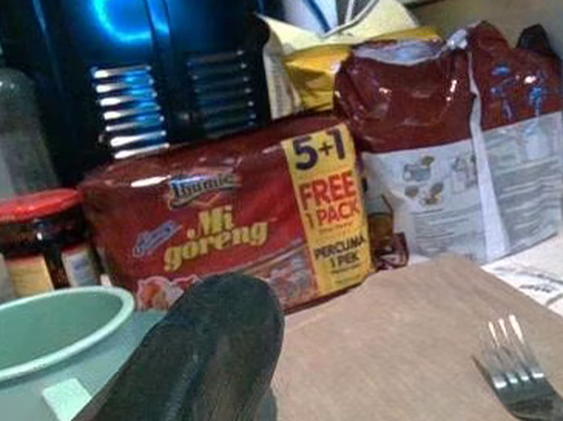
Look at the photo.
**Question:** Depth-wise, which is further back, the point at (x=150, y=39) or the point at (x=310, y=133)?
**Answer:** The point at (x=150, y=39) is deeper.

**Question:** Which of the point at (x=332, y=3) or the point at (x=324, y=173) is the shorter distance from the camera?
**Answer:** The point at (x=324, y=173), it seems.

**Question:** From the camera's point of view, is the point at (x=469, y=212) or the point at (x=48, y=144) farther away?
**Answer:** It's the point at (x=48, y=144).

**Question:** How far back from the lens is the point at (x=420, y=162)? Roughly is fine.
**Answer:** Depth: 43 cm.

